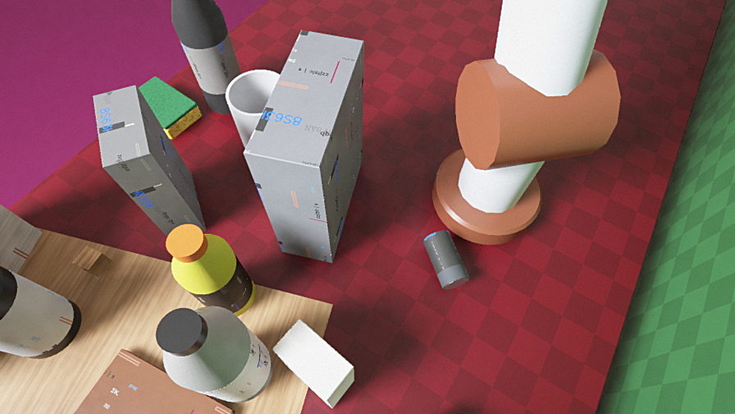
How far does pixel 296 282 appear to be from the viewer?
0.48m

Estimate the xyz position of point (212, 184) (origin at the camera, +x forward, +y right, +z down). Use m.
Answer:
(0.542, -0.204, -0.030)

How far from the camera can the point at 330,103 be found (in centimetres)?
35.3

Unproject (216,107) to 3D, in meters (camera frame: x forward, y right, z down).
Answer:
(0.591, -0.217, -0.144)

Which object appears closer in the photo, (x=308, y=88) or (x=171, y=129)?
(x=308, y=88)

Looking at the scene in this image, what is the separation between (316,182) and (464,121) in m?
0.17

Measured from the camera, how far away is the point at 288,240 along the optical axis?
0.46 meters

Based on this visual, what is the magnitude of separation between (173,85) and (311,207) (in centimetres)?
39.6

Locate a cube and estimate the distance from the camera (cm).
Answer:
(92, 261), 46.0 cm

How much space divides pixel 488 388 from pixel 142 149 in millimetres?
412

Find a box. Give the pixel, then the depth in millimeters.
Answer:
(145, 160), 375 millimeters

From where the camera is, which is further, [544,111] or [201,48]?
[201,48]

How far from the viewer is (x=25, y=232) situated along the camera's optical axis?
476mm

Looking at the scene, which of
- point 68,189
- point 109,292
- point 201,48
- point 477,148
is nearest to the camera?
point 477,148

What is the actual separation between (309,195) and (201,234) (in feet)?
0.32

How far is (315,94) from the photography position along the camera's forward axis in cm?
35.8

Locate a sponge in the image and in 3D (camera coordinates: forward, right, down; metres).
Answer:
(170,106), at (0.572, -0.275, -0.140)

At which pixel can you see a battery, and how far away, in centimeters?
(445,259), 46.3 centimeters

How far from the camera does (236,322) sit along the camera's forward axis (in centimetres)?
32.7

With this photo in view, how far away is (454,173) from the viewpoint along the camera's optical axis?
1.698 ft

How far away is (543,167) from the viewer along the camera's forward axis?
56.9 cm
